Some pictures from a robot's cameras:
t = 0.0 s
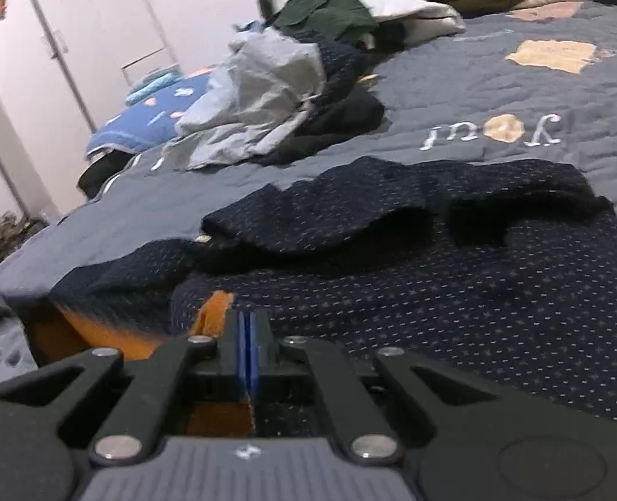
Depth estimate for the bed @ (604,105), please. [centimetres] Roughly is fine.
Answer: 48
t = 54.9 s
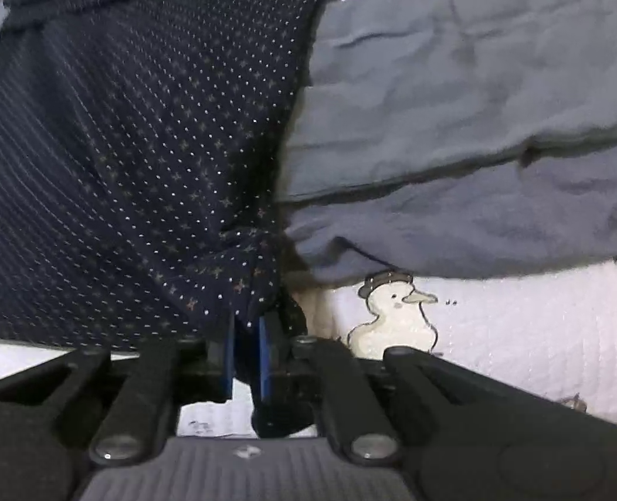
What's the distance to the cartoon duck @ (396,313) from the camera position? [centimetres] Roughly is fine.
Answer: 22
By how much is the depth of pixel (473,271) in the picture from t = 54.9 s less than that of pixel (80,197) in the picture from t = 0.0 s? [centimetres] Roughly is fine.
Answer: 176
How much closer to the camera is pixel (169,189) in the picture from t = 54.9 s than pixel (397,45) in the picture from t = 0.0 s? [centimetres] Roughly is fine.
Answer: 88
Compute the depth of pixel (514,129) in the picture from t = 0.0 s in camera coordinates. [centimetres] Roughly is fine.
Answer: 51
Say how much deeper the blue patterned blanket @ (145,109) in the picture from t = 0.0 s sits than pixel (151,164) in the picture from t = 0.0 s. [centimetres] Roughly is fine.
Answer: 29
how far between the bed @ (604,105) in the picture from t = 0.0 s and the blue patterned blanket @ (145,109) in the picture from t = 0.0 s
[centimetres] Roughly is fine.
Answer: 111
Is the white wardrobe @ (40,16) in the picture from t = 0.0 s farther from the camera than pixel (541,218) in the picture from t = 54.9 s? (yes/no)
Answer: Yes
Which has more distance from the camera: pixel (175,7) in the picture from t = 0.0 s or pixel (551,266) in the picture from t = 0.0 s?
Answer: pixel (175,7) in the picture from t = 0.0 s
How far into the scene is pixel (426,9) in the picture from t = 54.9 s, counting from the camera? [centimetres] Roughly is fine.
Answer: 25
